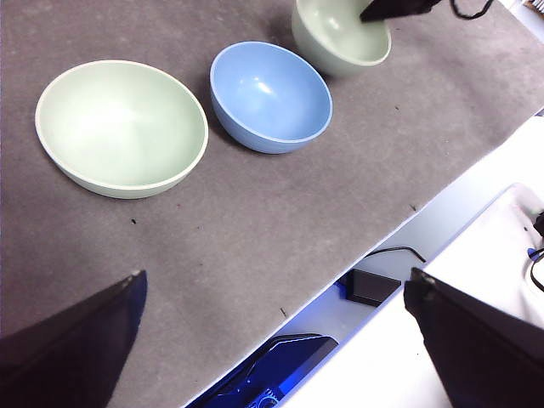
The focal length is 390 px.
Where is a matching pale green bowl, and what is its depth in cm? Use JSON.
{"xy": [120, 127], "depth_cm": 38.1}
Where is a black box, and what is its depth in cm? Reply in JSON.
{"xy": [374, 288], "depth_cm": 131.8}
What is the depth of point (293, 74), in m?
0.464
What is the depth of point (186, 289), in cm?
33.7
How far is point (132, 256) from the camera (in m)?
0.335
